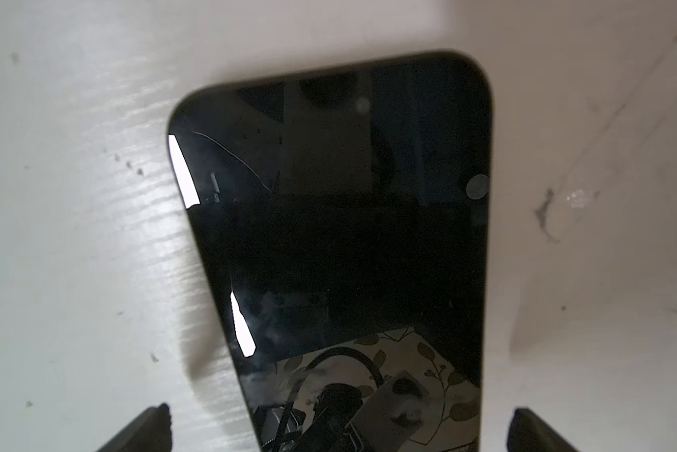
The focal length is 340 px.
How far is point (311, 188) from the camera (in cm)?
8.1
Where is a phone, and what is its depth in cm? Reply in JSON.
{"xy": [332, 167], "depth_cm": 7.9}
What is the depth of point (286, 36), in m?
0.075
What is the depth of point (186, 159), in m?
0.077
